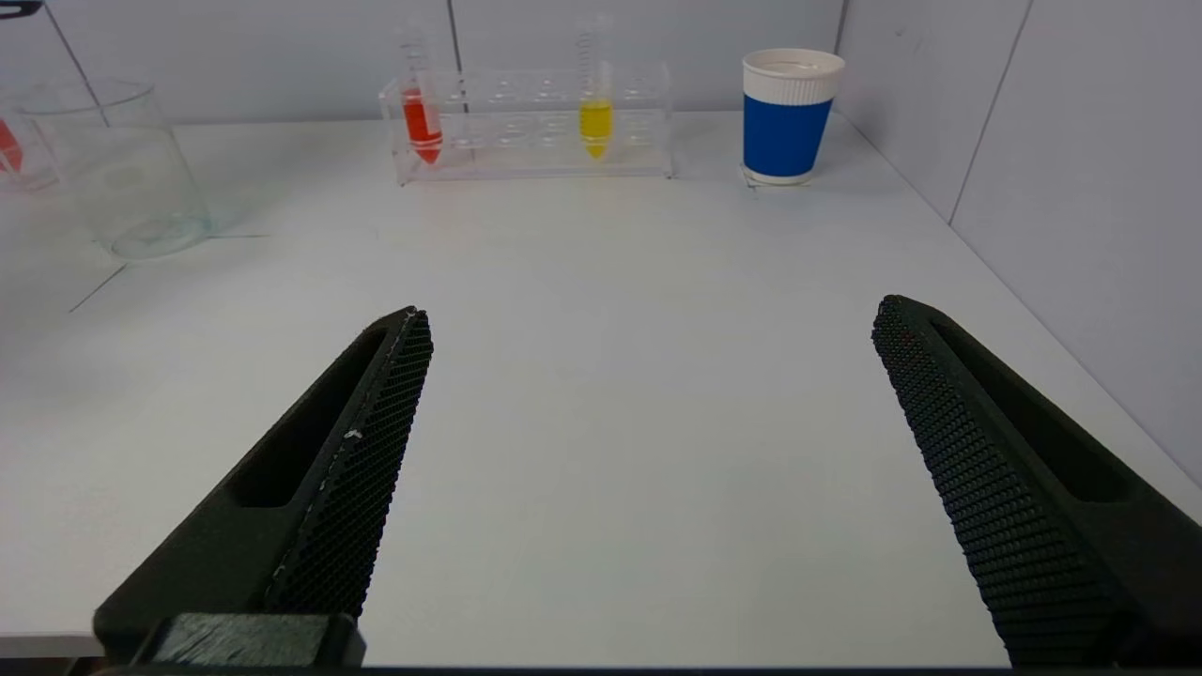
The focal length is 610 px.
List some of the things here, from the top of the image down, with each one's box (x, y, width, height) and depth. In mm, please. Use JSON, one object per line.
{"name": "tube with yellow liquid", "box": [577, 15, 36, 146], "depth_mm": 627}
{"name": "tube with red liquid", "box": [401, 24, 42, 141], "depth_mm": 495}
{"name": "blue paper cup", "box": [743, 49, 102, 136], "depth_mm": 450}
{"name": "clear test tube rack", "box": [379, 64, 295, 121], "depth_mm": 633}
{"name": "clear glass beaker", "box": [17, 79, 194, 180], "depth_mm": 404}

